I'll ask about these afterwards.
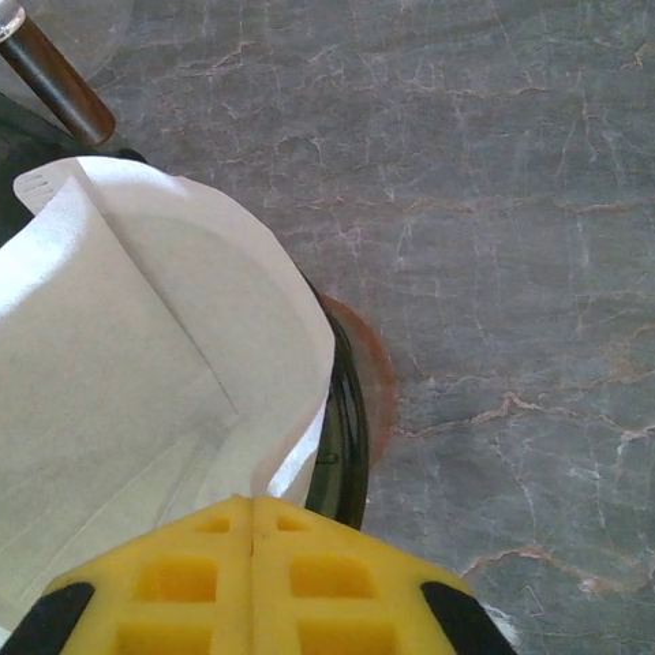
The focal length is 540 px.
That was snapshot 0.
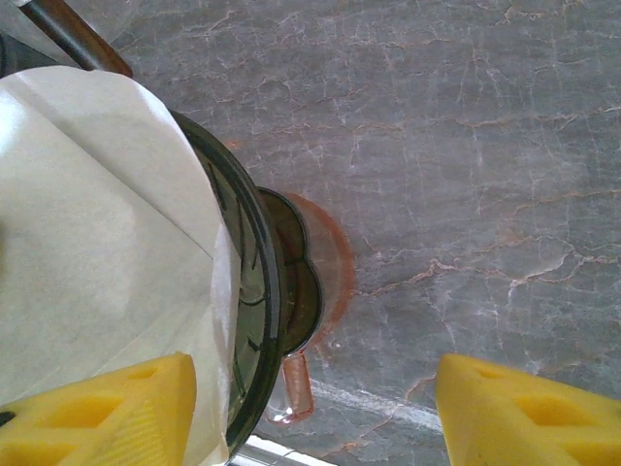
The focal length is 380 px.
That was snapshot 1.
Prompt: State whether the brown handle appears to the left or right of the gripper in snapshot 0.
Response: left

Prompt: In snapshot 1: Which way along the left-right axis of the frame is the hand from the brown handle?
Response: right

